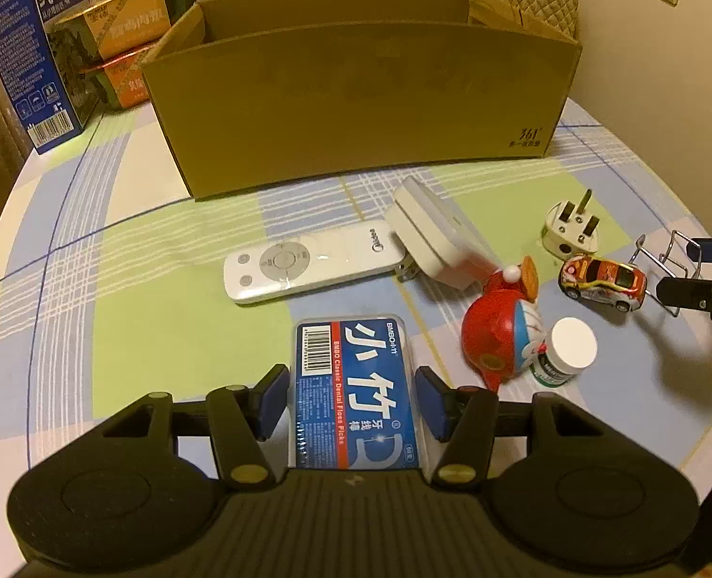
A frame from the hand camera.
(1) Between the spot at <315, 474> and the spot at <304, 2>, how far is it (millimetres)? Roughly is fine. Leave out the unit.
Solution: 431
(2) I want to know how far the spot at <306, 329> is from the camera. Measure in millimetres. Roughly is fine. Leave out the unit.
Solution: 163
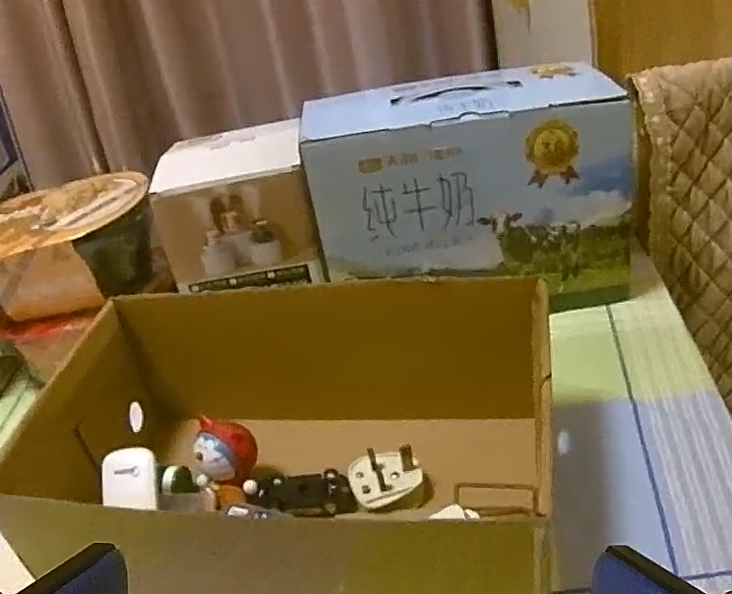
(3) Between the spot at <537, 43> and the spot at <498, 312>, how far is it (millimetres)? Roughly is fine. Leave out the unit.
Solution: 633
(4) I want to know how far the spot at <499, 407> is from the camera. Measure in millimetres. Roughly is fine. Leave out the unit.
Solution: 545
